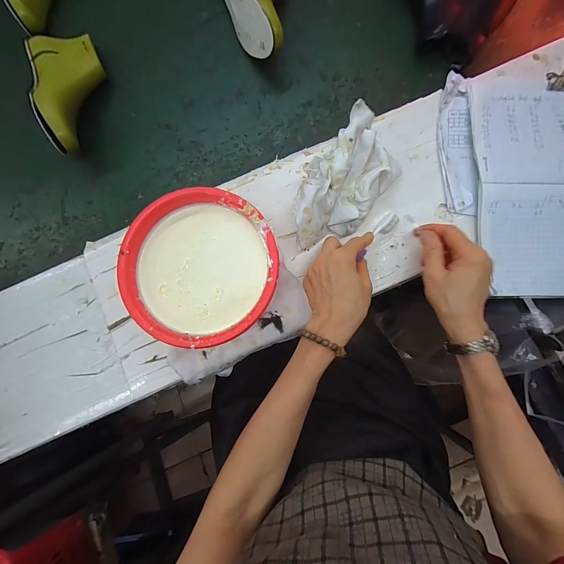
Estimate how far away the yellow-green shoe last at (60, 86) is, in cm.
46.7
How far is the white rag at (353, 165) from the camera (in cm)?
37.1
